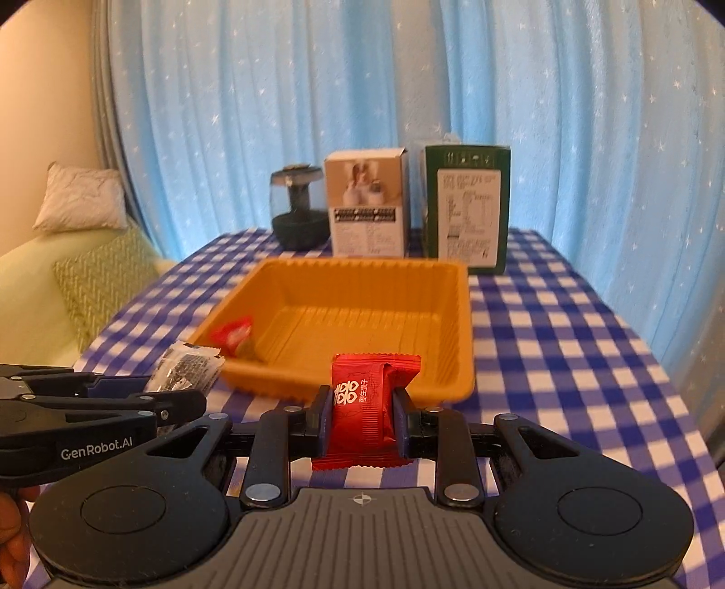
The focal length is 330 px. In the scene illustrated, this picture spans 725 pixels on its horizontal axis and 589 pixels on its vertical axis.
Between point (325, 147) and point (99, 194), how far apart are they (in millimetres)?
1042

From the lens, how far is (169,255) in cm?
137.5

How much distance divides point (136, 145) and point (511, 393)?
5.173 feet

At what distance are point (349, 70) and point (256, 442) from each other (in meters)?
0.913

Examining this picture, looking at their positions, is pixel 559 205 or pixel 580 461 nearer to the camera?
pixel 580 461

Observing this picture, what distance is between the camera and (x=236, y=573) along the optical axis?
0.118 ft

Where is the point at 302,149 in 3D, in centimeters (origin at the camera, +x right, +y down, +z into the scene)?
(-16.4, -46.1, 85.8)

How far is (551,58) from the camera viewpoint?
0.473 metres

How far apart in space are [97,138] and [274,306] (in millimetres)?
1612

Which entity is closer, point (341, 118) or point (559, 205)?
point (559, 205)

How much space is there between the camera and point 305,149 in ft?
2.820

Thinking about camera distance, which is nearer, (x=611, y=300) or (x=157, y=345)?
(x=157, y=345)

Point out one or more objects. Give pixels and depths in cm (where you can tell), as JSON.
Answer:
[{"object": "orange tray", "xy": [462, 317], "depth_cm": 31.1}, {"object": "red snack packet", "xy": [372, 399], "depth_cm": 13.3}, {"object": "white box", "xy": [367, 204], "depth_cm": 56.7}, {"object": "blue-and-white checked cloth", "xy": [567, 345], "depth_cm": 35.6}, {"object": "green box", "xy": [467, 209], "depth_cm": 46.4}, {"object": "dark glass jar", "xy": [299, 213]}]

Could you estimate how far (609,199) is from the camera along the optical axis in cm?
61.0

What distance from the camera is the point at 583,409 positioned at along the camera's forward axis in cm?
27.3

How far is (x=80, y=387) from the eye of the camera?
155mm

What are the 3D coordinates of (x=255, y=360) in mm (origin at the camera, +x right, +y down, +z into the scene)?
(-117, 51, 358)

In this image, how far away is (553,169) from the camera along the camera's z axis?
24.58 inches
